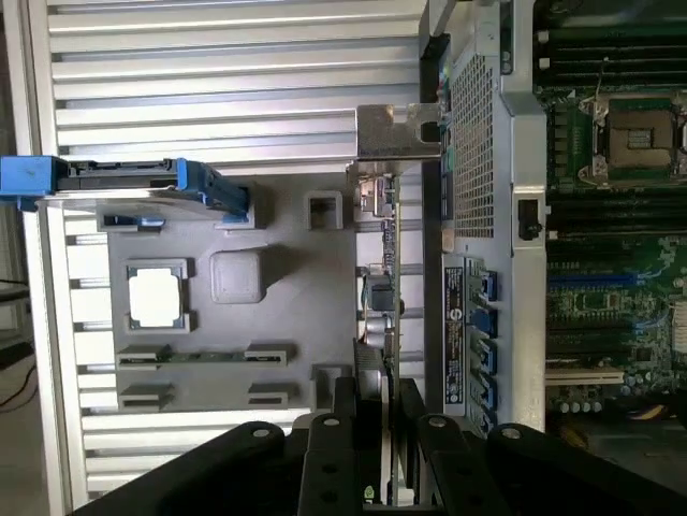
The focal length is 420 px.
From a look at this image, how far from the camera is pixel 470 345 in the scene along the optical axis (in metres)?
0.354

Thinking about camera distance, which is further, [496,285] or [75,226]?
[75,226]

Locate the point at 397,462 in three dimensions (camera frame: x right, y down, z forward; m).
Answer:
(0.017, 0.063, 0.132)

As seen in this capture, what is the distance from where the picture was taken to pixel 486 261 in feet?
0.795

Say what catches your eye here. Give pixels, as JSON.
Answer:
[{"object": "silver end bracket", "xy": [391, 134]}]

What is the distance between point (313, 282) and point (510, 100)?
0.720ft

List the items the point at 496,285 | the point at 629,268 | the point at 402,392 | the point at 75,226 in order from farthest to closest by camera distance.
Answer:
the point at 75,226 > the point at 629,268 > the point at 496,285 > the point at 402,392

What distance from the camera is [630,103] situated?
34.3cm

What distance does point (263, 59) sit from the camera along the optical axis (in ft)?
1.199

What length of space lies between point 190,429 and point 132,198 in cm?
24.7

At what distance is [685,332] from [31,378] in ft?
5.295

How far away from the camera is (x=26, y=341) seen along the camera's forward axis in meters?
1.130

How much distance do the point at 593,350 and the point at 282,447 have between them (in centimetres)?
34.4

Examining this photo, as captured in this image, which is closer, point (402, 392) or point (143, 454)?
point (402, 392)

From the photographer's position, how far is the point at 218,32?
14.33 inches

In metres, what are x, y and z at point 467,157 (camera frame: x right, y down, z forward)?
(0.083, -0.070, 0.280)

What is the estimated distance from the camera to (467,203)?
0.924ft

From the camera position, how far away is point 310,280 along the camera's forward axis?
0.372 meters
